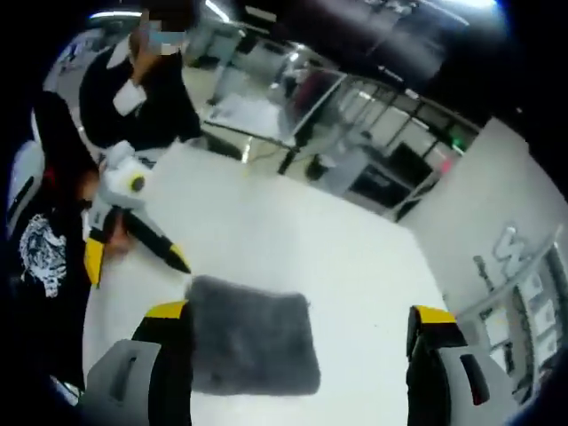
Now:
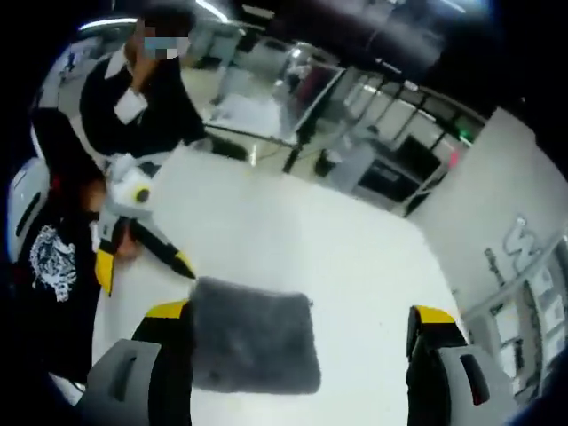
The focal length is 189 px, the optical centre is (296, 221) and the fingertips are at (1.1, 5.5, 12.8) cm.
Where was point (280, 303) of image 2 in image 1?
[280, 303]
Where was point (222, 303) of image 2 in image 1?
[222, 303]
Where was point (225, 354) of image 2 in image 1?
[225, 355]
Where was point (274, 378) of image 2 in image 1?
[275, 379]
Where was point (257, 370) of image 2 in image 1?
[258, 371]
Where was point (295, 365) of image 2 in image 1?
[295, 365]
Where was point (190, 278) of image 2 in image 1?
[184, 272]
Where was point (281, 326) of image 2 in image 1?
[281, 326]
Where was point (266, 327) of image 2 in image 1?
[266, 328]
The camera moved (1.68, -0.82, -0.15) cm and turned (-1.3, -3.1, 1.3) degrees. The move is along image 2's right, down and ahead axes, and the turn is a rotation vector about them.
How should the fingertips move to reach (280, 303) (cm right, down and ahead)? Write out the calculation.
Match in image 1: (280, 303)
Lens distortion: small
With the camera's turn undone = (280, 303) rotated by (1.3, 3.1, -1.3) degrees = (292, 298)
Disparity in x = 292 − 280 = 12 px
Pixels from centre = 292 − 296 = -4 px
Depth = (focal length × move right − pixels from centre × move ahead) / disparity = (189 × 1.68 − (-4) × (-0.15)) / 12 = (317.52 − 0.6) / 12 = 316.92 / 12 = 26.4 cm
Right of the camera ≈ -2.3 cm
Down from the camera ≈ 12.3 cm
Offset = (right, down, depth) − fingertips = (-2.3, 12.3, 26.4) − (1.1, 5.5, 12.8) = (-3.4, 6.8, 13.6) cm
Between the fingers? no
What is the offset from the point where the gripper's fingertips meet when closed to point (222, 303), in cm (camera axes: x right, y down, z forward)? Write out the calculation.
Match in image 1: (222, 303)
Lens distortion: too large to triangulate
Estimated depth ≈ 23.3 cm
Right of the camera ≈ -10.4 cm
Down from the camera ≈ 11.6 cm
Offset = (right, down, depth) − fingertips = (-10.4, 11.6, 23.3) − (1.1, 5.5, 12.8) = (-11.5, 6.1, 10.5) cm
Between the fingers? no
